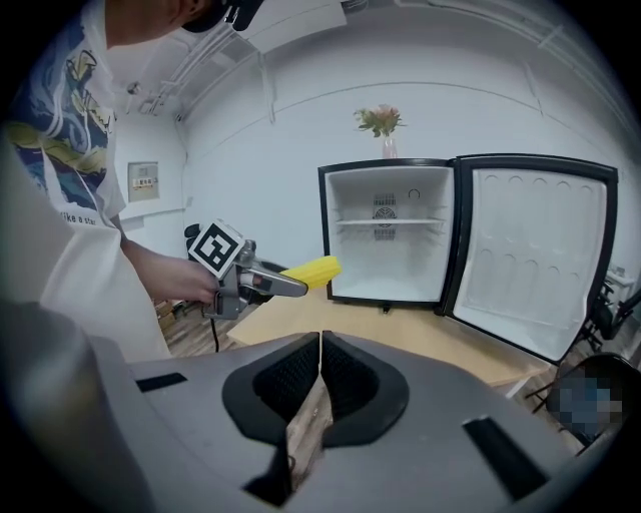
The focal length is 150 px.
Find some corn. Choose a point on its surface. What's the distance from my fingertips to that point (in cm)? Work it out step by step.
Where the fingertips would meet: pixel (312, 328), depth ≈ 10.7 cm
Corn: pixel (311, 269), depth ≈ 26.2 cm
Forward = object depth - fingertip depth = 26.2 - 10.7 = 15.5 cm
Right of the fingertips ≈ -1.0 cm
Down from the fingertips ≈ -3.2 cm
Total distance = √(forward² + right² + down²) = √(15.5² + (-1.0)² + (-3.2)²) = 15.9 cm
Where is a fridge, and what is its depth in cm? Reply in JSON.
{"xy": [386, 232], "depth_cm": 61.1}
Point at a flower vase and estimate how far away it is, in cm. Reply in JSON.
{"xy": [382, 124], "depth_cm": 44.1}
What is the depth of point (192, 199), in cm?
172.7
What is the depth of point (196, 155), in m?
1.51
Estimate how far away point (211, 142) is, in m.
1.38
